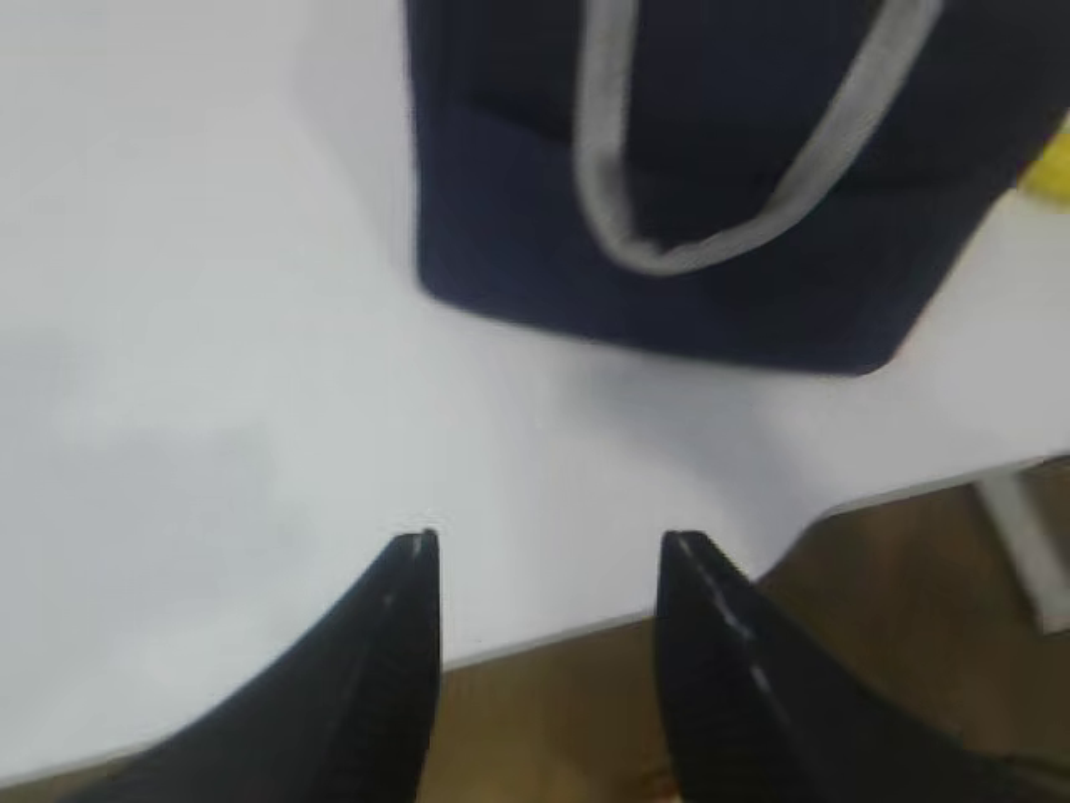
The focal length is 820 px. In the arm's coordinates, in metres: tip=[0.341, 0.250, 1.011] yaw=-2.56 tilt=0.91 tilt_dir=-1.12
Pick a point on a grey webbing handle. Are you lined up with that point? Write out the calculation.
Grey webbing handle: pixel (866, 99)
Where the gripper would land if lowered straight down: (468, 732)
Gap right in the picture ≈ 0.080 m
Gap up in the picture ≈ 0.131 m
Picture right, in the arm's axes = (cos(yaw), sin(yaw)) = (cos(-2.56), sin(-2.56)) = (-0.836, -0.549)
Picture up, in the arm's axes = (-sin(yaw), cos(yaw)) = (0.549, -0.836)
Move = gap right · picture right + gap up · picture up = 0.080 · (-0.836, -0.549) + 0.131 · (0.549, -0.836) = (0.005, -0.153) m
New position = tip + move = (0.341, 0.250) + (0.005, -0.153) = (0.346, 0.097) m
Distance to move = √(0.005² + (-0.153)²) = 0.153 m
Lined up (within 0.02 m)? 0.153 ≥ 0.02, so no
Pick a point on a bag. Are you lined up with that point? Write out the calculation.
Bag: pixel (714, 179)
Where the gripper would land if lowered straight down: (468, 732)
Gap right in the picture ≈ 0.054 m
Gap up in the picture ≈ 0.132 m
Picture right, in the arm's axes = (cos(yaw), sin(yaw)) = (cos(-2.56), sin(-2.56)) = (-0.836, -0.549)
Picture up, in the arm's axes = (-sin(yaw), cos(yaw)) = (0.549, -0.836)
Move = gap right · picture right + gap up · picture up = 0.054 · (-0.836, -0.549) + 0.132 · (0.549, -0.836) = (0.027, -0.140) m
New position = tip + move = (0.341, 0.250) + (0.027, -0.140) = (0.368, 0.110) m
Distance to move = √(0.027² + (-0.140)²) = 0.143 m
Lined up (within 0.02 m)? 0.143 ≥ 0.02, so no
